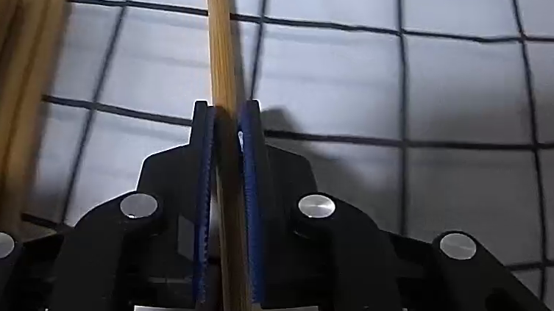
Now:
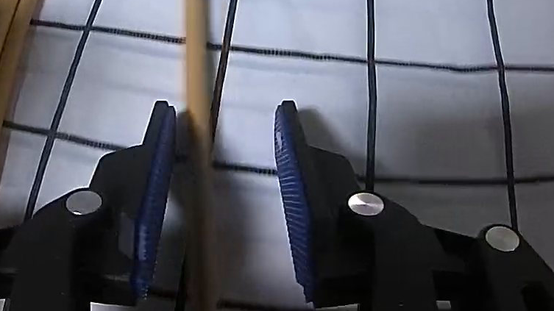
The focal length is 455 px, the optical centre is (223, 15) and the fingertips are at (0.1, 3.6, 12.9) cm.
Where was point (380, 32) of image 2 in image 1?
[408, 5]
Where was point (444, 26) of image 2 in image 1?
[468, 0]
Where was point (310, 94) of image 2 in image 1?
[345, 64]
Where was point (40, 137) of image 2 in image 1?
[81, 110]
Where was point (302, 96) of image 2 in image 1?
[337, 67]
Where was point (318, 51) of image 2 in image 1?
[350, 22]
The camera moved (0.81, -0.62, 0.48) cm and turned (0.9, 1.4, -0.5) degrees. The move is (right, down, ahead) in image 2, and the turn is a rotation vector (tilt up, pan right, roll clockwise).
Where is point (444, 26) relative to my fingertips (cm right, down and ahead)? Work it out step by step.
In image 1: (468, 0)
Lens distortion: too large to triangulate
Depth: about 14.5 cm
Right of the camera: about 7.7 cm
Down from the camera: about 0.4 cm
From the fingertips = (right, down, depth) - fingertips = (7.7, 0.4, 14.5) - (0.1, 3.6, 12.9) = (7.6, -3.2, 1.6) cm
Would the fingertips close on that exact spot? no
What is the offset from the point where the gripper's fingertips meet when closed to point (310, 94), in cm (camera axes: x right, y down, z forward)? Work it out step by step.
In image 1: (345, 64)
Lens distortion: small
Corrected for the turn = (345, 64) rotated by (-0.9, -1.4, 0.5) degrees = (333, 72)
Shift in x = 333 - 310 = 23 px
Pixels from centre = 333 - 223 = 110 px
Depth = (focal length * move right - pixels from centre * move ahead) / shift = (455 * 0.81 - 110 * 0.48) / 23 = (368.55 - 52.8) / 23 = 315.75 / 23 = 13.7 cm
Right of the camera = (x - centre x) * depth / focal length = (310 - 223) * 13.7 / 455 = 2.6 cm
Down from the camera = (y - centre y) * depth / focal length = (94 - 15) * 13.7 / 455 = 2.4 cm
From the fingertips = (right, down, depth) - fingertips = (2.6, 2.4, 13.7) - (0.1, 3.6, 12.9) = (2.5, -1.2, 0.8) cm
Would the fingertips close on that exact spot? maybe
